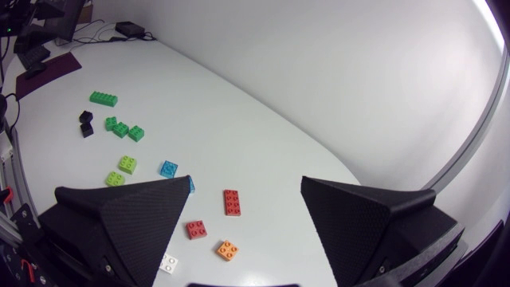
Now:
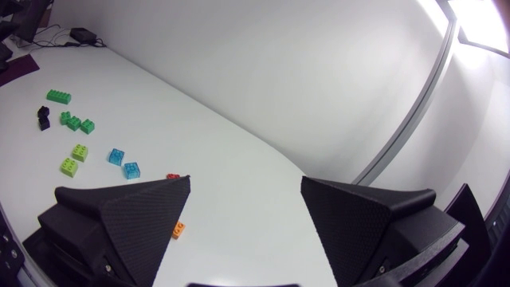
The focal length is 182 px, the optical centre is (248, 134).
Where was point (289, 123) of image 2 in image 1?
[352, 129]
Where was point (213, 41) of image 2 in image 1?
[273, 36]
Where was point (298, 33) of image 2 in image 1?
[365, 31]
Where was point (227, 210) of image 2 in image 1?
[282, 230]
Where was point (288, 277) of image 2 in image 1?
out of view
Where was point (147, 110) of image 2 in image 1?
[202, 112]
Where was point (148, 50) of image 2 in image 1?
[202, 44]
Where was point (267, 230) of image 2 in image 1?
[317, 251]
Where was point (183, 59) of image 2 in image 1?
[241, 54]
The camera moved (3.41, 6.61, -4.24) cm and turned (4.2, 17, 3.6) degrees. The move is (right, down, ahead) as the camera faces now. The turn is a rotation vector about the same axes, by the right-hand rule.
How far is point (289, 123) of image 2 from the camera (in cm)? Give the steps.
In image 1: (352, 129)
Lens distortion: too large to triangulate
Estimated depth ~ 83.8 cm
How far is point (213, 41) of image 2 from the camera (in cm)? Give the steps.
In image 1: (273, 36)
Lens distortion: too large to triangulate
Estimated depth ~ 72.7 cm
